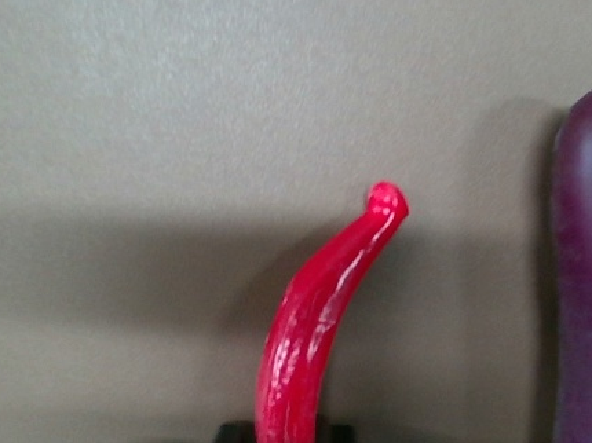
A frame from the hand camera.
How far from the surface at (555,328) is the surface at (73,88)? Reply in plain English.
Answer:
The straight-line distance between the surface at (73,88) and the surface at (555,328) is 15 cm.
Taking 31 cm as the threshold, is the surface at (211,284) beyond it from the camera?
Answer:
no
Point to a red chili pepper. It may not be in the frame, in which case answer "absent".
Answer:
(313,347)
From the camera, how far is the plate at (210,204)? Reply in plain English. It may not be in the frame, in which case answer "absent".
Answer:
absent
